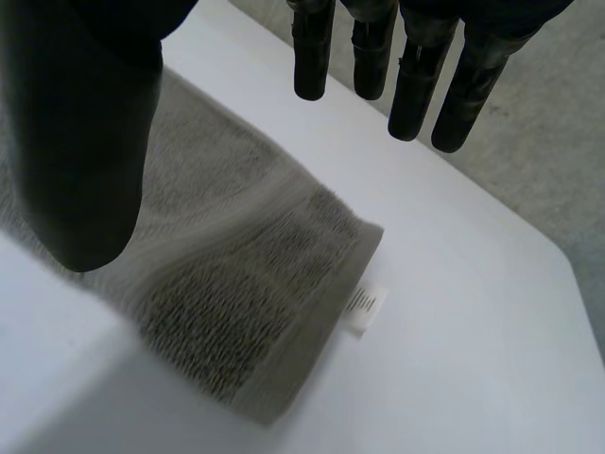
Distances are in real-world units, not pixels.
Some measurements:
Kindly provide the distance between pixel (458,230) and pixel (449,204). About 5.7 cm.
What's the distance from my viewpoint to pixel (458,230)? About 43.9 cm.
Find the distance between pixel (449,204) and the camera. About 48.5 cm.
